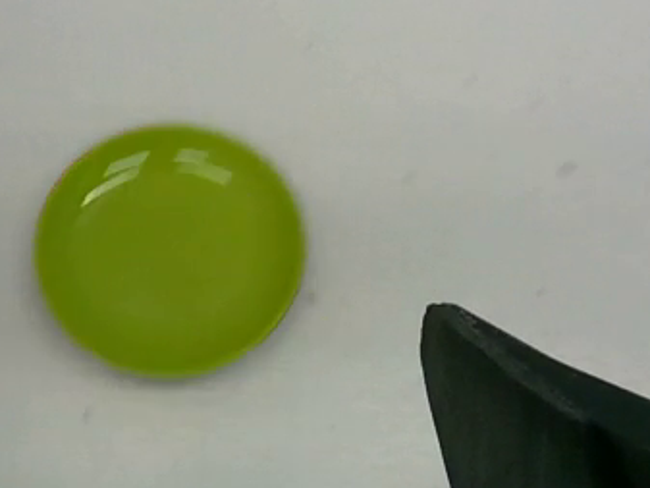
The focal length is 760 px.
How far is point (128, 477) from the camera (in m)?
0.405
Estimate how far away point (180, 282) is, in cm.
42.8
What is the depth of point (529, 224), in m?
0.447
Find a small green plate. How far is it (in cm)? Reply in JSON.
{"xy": [170, 249], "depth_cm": 43.4}
